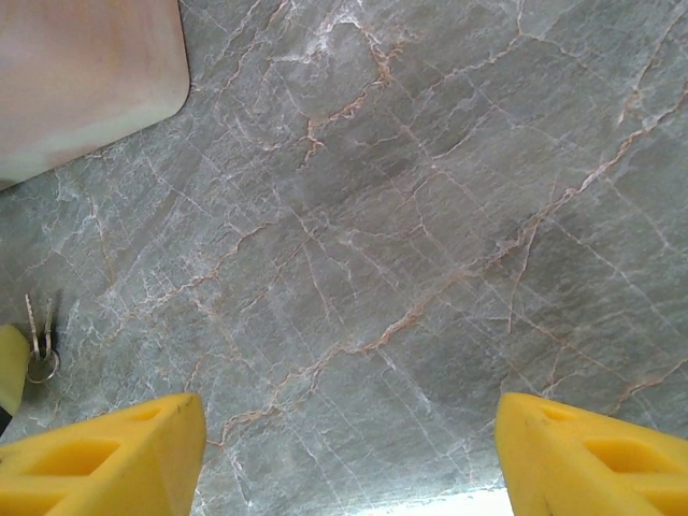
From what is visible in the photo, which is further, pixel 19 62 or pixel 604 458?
pixel 19 62

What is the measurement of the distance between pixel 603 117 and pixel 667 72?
16mm

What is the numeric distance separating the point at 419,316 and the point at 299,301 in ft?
0.136

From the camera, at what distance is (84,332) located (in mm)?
185

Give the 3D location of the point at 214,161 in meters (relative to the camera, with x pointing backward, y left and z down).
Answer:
(-0.156, 0.050, -0.035)

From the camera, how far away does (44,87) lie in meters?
0.129

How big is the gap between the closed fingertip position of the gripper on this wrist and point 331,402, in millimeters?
48

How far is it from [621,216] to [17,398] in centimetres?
22.9

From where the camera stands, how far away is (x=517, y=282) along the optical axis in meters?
0.116

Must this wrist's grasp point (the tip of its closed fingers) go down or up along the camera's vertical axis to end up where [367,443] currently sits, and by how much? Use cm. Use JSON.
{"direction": "down", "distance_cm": 2.5}

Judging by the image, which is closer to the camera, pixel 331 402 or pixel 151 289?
pixel 331 402

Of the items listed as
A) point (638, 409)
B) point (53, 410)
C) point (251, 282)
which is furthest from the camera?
point (53, 410)

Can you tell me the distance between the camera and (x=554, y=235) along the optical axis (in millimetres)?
113

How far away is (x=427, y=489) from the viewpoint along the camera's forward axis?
0.127 metres

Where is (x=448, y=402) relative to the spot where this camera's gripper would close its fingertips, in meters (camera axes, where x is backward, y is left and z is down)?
(-0.031, -0.029, 0.009)

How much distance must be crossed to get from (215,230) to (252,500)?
9.9 centimetres

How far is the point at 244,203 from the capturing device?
0.151 metres

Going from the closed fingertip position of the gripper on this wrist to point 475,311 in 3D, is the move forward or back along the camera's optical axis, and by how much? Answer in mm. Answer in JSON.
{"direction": "forward", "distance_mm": 27}

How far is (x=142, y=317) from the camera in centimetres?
17.2

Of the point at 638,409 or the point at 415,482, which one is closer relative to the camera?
the point at 638,409

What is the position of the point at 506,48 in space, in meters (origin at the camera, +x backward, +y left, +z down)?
(-0.117, -0.044, -0.058)

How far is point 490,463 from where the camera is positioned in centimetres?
11.9

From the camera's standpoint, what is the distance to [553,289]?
0.113m

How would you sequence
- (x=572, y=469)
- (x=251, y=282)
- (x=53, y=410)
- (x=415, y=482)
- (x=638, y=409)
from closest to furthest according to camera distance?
1. (x=572, y=469)
2. (x=638, y=409)
3. (x=415, y=482)
4. (x=251, y=282)
5. (x=53, y=410)

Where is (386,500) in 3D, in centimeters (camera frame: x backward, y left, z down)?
(-13.2, -1.2, 7.8)

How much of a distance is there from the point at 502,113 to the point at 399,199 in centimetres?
3.8

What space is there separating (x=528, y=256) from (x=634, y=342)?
0.109ft
